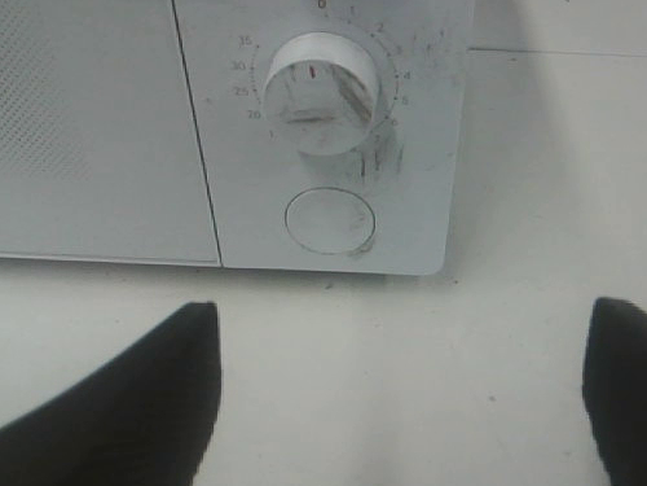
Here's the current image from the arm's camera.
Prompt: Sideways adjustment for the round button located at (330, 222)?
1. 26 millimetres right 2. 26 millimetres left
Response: 2

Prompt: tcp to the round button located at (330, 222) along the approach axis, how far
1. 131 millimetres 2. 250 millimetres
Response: 1

